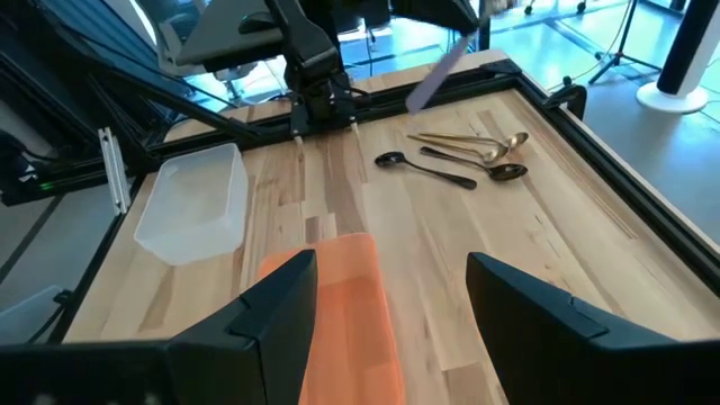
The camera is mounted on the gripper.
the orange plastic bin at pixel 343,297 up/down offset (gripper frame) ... Down by 7.7 inches.
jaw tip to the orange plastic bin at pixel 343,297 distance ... 12.9 inches.
